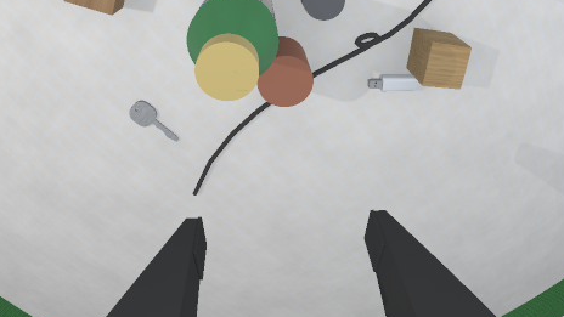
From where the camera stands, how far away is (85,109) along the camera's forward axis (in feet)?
1.081

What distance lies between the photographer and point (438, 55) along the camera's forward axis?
276 mm

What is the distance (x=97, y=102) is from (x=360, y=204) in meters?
0.311

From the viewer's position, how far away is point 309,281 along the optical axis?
1.688 feet

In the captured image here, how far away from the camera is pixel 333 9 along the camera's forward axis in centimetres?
27.0

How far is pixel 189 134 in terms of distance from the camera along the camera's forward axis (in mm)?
354

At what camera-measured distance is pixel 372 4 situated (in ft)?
0.943

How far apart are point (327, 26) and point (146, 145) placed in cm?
21.4

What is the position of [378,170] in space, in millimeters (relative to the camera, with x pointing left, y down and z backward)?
(-107, 14, -396)

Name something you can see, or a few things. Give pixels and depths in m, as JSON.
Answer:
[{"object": "cube", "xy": [438, 58], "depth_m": 0.278}, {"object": "key", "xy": [148, 118], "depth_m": 0.337}, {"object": "bottle", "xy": [229, 51], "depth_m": 0.158}, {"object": "cylinder", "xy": [287, 75], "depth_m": 0.273}, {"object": "plug", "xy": [394, 83], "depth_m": 0.319}]

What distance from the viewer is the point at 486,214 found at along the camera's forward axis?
18.04 inches

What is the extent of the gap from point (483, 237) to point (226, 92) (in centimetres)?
48.4

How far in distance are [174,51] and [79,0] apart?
0.313ft

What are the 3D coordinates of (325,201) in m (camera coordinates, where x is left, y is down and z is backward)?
(-0.050, 0.049, -0.418)

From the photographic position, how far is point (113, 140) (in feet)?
1.158
